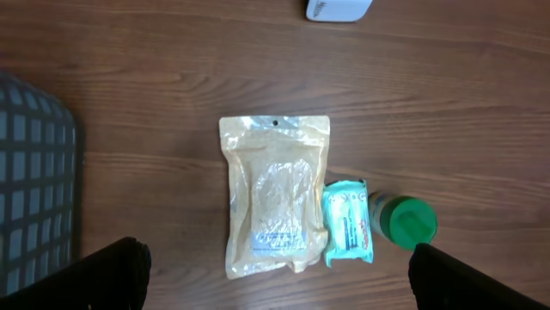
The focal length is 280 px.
Rejecting the object shown higher in the frame, which of the green lid or the rounded white scanner would be chosen? the green lid
To get the green lid more centred, should the arm rotate the camera a bit left? no
With x increasing toward the image's left edge, which of the green lid or the rounded white scanner has the smaller x? the green lid
